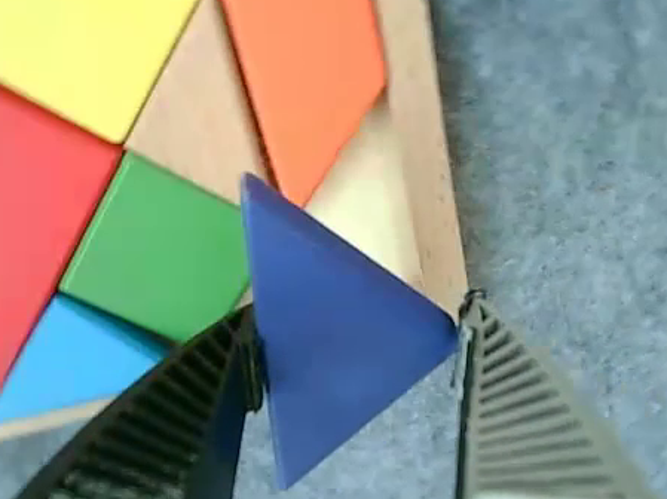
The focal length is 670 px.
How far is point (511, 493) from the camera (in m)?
0.079
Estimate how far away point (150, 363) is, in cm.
14.4
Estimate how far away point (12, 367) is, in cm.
15.0
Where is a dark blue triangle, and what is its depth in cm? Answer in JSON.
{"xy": [334, 333], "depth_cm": 11.6}
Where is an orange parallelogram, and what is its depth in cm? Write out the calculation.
Position in the image: (305, 36)
Edge pixels: (234, 49), (377, 22)
Apparent size = sqrt((377 - 234)^2 + (49 - 22)^2) = 146 px
Actual size ≈ 2.6 cm
Depth = focal length * actual size / apparent size = 670 * 2.6 / 146 = 11.9 cm
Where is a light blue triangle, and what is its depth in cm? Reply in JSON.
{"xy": [67, 352], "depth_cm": 14.5}
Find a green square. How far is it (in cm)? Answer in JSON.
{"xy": [156, 250], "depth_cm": 13.7}
